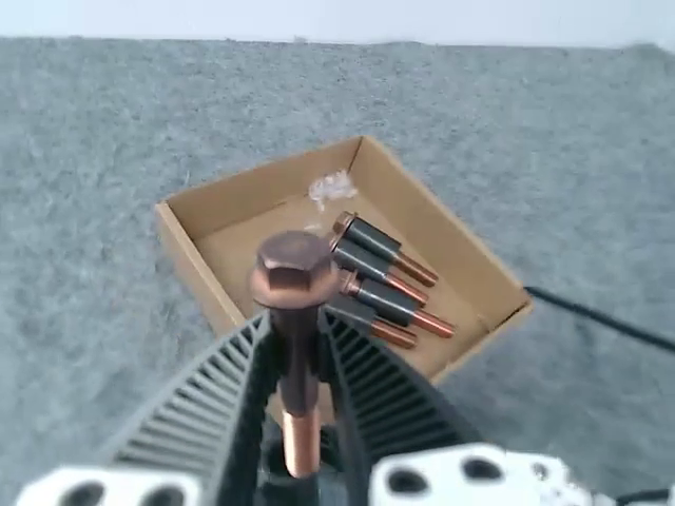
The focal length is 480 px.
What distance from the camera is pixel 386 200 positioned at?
0.370 metres

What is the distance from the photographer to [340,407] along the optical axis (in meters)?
0.096

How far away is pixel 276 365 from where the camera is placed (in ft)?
0.401

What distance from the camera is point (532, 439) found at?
294mm

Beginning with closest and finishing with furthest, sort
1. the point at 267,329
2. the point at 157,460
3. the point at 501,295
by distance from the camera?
the point at 157,460 < the point at 267,329 < the point at 501,295

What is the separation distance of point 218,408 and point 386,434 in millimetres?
32

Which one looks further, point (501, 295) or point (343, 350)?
point (501, 295)

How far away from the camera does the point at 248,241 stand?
0.336m

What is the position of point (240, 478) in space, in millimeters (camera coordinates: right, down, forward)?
(-16, 41, 87)

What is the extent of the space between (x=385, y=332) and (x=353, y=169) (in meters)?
0.143

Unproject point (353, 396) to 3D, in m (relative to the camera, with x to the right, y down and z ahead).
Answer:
(0.005, 0.029, 0.093)

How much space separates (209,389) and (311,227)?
0.263 meters

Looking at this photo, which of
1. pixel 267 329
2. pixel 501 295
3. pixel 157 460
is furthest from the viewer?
pixel 501 295

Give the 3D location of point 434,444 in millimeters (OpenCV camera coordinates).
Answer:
(18, 33, 81)

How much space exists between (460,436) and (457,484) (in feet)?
0.045

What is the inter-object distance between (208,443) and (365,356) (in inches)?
1.49

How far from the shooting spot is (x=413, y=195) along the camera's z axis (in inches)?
13.74

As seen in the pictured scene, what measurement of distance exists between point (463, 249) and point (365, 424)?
26.2 centimetres

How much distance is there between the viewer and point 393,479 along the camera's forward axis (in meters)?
0.071

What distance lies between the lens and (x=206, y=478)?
7.7 cm

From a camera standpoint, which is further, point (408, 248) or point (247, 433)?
point (408, 248)

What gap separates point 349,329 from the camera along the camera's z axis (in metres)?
0.114

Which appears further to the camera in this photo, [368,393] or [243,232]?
[243,232]
